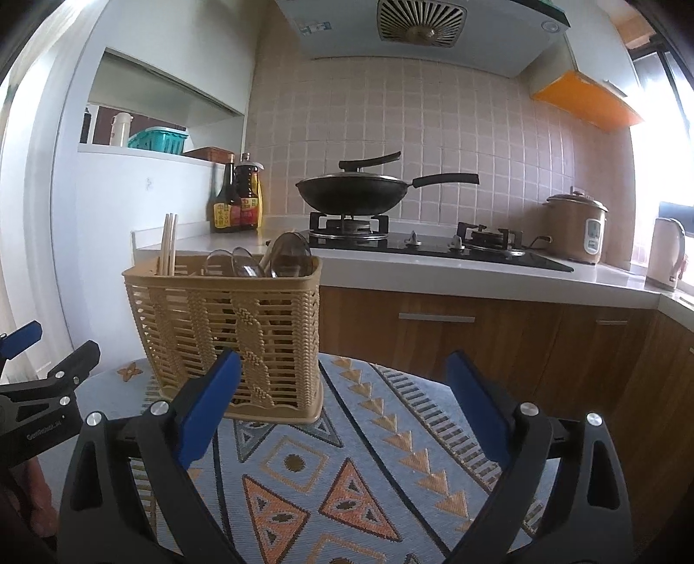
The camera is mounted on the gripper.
more distant of pixel (514, 125) / pixel (231, 490)	Pixel (514, 125)
direct distance pixel (136, 255)–pixel (231, 78)	77.2 cm
distance from camera to pixel (231, 78)	74.7 cm
pixel (136, 255) compared to pixel (263, 108), nearer	Pixel (136, 255)
foreground pick, pixel (546, 286) vs pixel (544, 399)	Pixel (546, 286)
